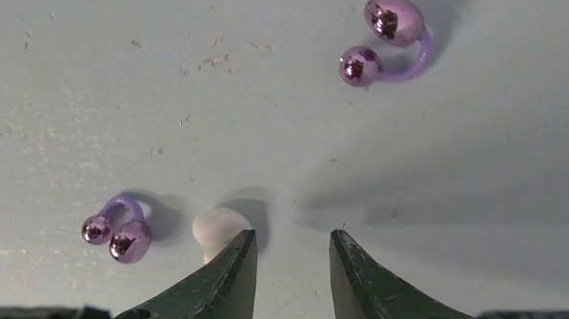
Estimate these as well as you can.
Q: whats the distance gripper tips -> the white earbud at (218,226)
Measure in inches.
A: 1.4 inches
